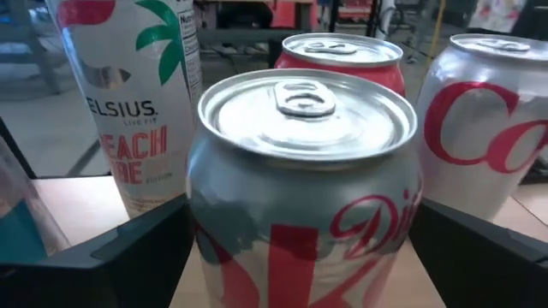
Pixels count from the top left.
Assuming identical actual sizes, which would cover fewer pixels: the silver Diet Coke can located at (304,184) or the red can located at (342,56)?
the red can

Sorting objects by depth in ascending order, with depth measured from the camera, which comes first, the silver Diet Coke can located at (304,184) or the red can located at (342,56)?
the silver Diet Coke can

